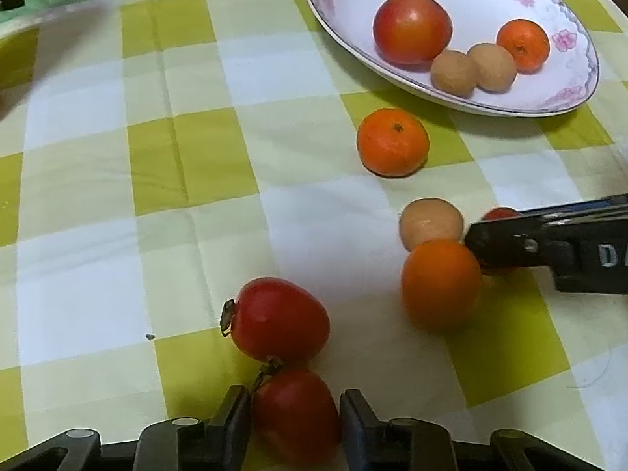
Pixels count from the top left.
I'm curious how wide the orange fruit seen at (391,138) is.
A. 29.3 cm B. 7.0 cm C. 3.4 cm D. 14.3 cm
C.

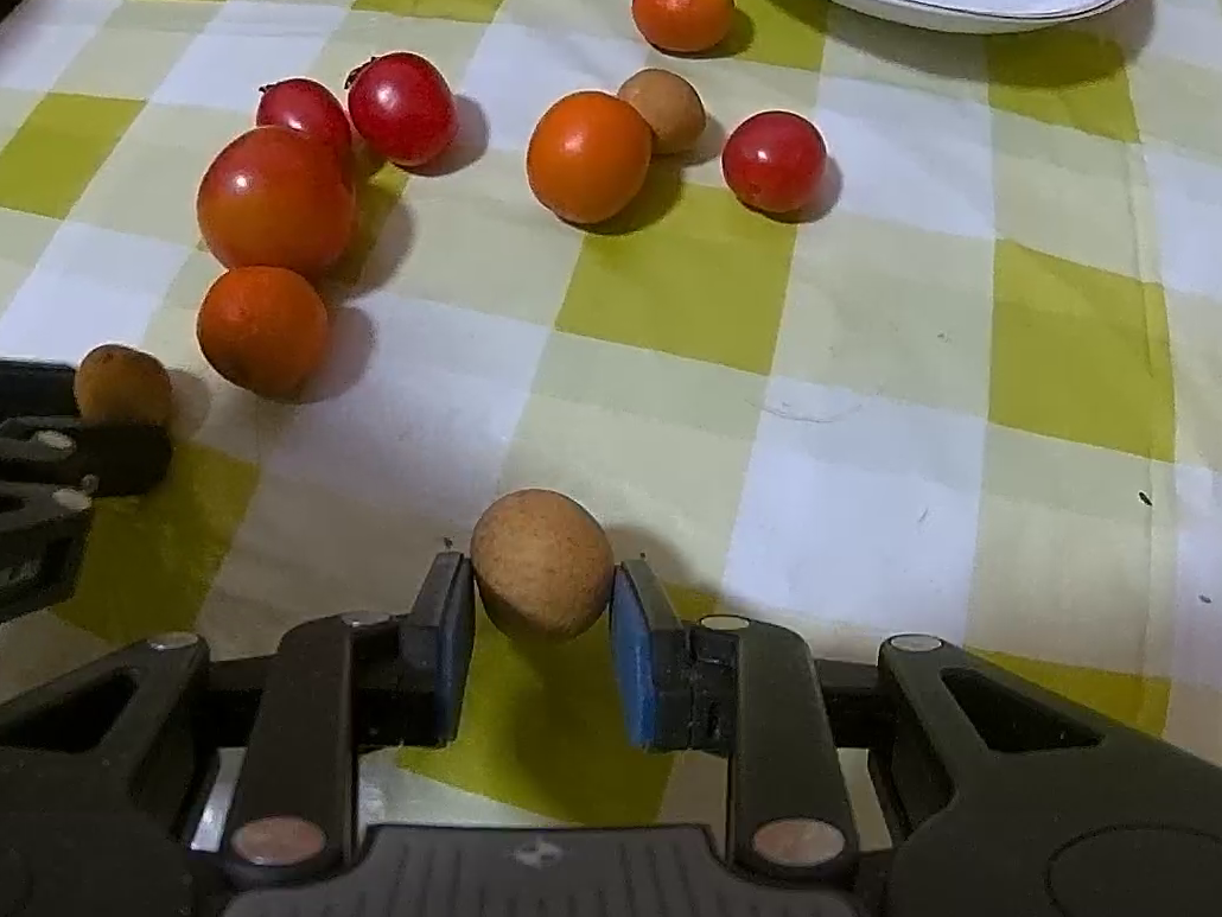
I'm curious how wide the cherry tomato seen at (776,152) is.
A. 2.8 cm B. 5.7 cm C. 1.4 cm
A.

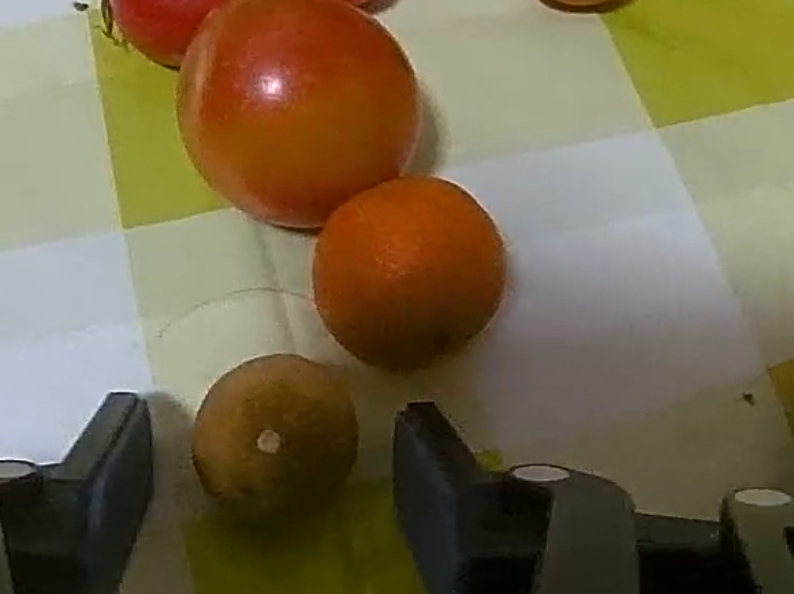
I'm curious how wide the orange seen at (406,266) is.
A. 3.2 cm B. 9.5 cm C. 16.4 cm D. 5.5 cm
A.

